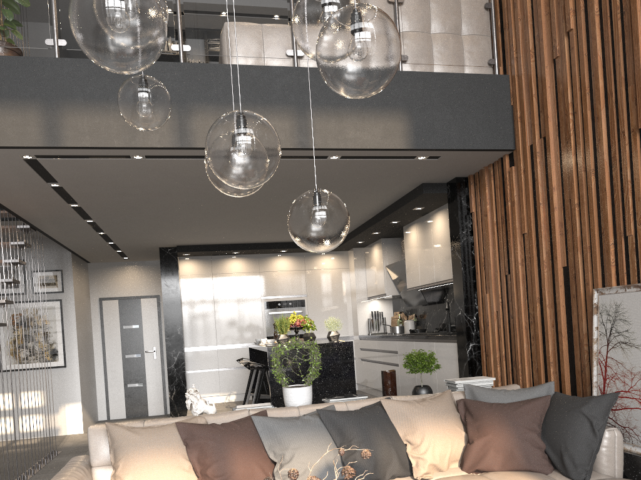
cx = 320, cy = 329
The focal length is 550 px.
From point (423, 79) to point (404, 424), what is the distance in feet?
8.77

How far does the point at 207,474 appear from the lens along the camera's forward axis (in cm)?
303

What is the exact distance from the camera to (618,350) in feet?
11.1

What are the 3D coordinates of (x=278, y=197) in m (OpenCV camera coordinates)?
(-0.42, -1.32, 5.48)

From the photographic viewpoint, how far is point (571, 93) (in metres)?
3.74

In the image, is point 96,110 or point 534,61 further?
point 534,61

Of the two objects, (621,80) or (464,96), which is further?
(464,96)

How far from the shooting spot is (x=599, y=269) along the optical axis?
357 centimetres

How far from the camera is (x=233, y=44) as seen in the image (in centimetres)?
401

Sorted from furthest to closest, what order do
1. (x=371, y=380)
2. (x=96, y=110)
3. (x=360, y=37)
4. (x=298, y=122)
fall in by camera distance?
1. (x=371, y=380)
2. (x=298, y=122)
3. (x=96, y=110)
4. (x=360, y=37)

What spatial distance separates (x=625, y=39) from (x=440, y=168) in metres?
1.77

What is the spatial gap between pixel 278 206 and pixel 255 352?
8.22ft

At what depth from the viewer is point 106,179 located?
14.8 ft

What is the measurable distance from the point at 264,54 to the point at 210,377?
5.41m

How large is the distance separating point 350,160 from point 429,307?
342cm

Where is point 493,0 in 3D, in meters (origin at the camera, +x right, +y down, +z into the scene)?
(1.41, -2.67, 4.45)

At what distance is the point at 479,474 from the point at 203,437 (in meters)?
1.67

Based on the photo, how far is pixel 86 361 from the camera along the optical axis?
8.55m

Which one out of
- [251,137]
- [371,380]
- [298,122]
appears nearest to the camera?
[251,137]

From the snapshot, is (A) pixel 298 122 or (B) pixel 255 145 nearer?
(B) pixel 255 145

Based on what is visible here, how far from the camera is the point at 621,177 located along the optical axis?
3358 mm

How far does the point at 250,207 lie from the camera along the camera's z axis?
583cm

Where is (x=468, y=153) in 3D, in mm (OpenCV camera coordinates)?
(1197, -1422, 4431)
